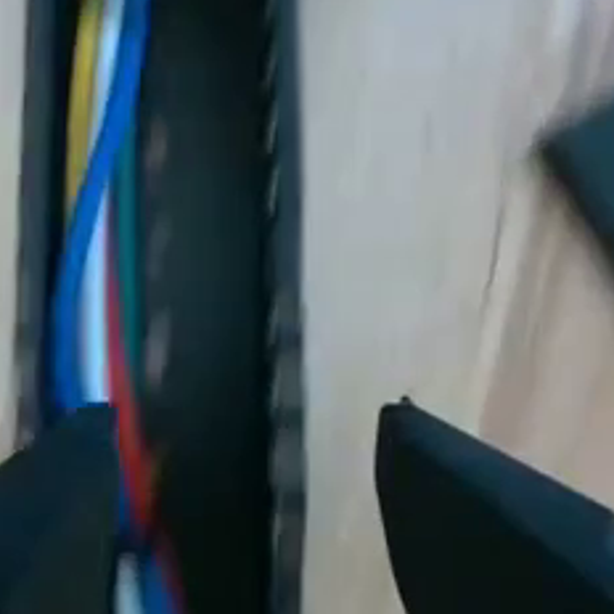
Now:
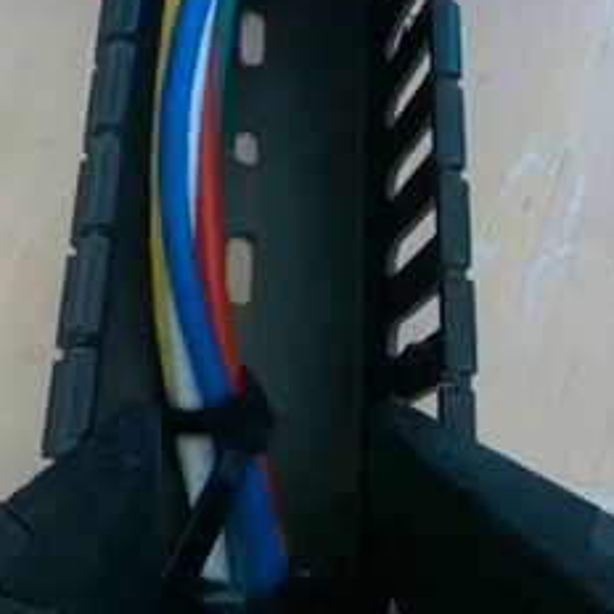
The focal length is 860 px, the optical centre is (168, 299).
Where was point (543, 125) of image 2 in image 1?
[348, 21]
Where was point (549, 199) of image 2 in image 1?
[356, 84]
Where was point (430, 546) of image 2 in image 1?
on the gripper
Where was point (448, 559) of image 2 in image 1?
on the gripper
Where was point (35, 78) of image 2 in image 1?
out of view
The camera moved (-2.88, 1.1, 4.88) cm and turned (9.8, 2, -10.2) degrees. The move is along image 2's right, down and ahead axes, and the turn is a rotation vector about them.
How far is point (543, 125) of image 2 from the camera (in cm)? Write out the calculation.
Match in image 1: (348, 21)
Lens distortion: small
With the camera's turn undone = (348, 21) rotated by (-9.8, -2, 10.2) degrees = (343, 209)
Parallax in x = 343 - 543 = -200 px
Pixels from centre = 343 - 168 = 175 px
Depth = (focal length · move right - pixels from centre · move ahead) / parallax = (860 · (-2.88) - 175 · 4.88) / (-200) = (-2476.8 - 854) / (-200) = -3330.8 / (-200) = 16.7 cm
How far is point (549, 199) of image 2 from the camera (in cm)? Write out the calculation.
Match in image 1: (356, 84)
Lens distortion: small
With the camera's turn undone = (356, 84) rotated by (-9.8, -2, 10.2) degrees = (342, 268)
Parallax in x = 342 - 549 = -207 px
Pixels from centre = 342 - 168 = 174 px
Depth = (focal length · move right - pixels from centre · move ahead) / parallax = (860 · (-2.88) - 174 · 4.88) / (-207) = (-2476.8 - 849.12) / (-207) = -3325.92 / (-207) = 16.1 cm
